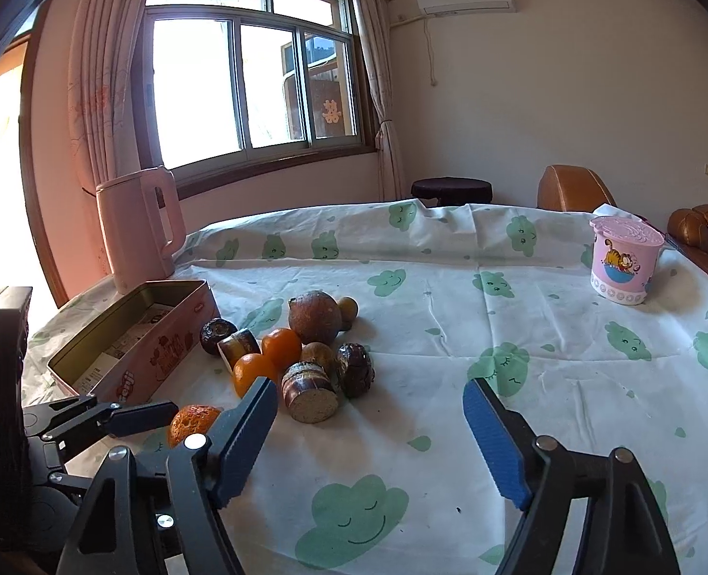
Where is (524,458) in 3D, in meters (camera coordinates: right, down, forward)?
(0.046, 0.046, 0.061)

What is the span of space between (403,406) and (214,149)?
1570mm

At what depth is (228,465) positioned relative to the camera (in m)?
0.068

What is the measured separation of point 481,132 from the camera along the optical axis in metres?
2.021

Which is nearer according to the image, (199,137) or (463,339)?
(463,339)

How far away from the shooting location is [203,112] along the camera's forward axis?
3.871 ft

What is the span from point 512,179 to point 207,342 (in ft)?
8.134

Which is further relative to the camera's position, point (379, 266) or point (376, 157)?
point (376, 157)

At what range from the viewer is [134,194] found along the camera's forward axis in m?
0.397

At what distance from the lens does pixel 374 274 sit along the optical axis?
37.9 centimetres

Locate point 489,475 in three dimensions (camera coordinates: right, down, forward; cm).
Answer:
(7.5, 10.5, 12.9)

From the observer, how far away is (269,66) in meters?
1.412

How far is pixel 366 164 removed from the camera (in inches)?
87.32

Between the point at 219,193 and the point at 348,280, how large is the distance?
1217 millimetres

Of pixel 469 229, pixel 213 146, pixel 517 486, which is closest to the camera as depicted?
pixel 517 486

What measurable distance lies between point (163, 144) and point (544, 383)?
5.028 feet

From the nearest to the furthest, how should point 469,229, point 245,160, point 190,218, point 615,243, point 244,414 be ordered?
1. point 244,414
2. point 615,243
3. point 469,229
4. point 190,218
5. point 245,160

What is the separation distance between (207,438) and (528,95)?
2.617 metres

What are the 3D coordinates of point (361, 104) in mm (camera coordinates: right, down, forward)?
(45, -1486, 2072)

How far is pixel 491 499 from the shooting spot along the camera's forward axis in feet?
0.377

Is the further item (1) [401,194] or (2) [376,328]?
(1) [401,194]

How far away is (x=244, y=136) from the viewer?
4.529ft

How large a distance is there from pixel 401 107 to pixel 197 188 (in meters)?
1.903
